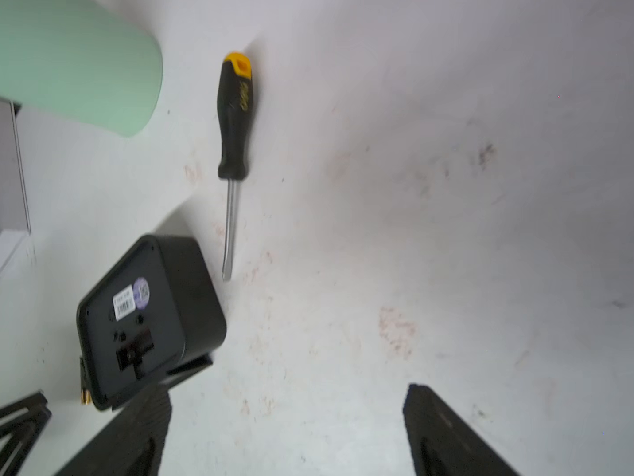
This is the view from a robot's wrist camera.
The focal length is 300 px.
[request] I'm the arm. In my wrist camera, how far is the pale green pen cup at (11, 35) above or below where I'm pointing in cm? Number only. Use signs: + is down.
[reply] -10.9
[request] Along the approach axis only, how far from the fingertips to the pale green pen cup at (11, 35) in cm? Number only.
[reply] 18.1
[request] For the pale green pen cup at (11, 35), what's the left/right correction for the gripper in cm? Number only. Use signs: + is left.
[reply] 19.3
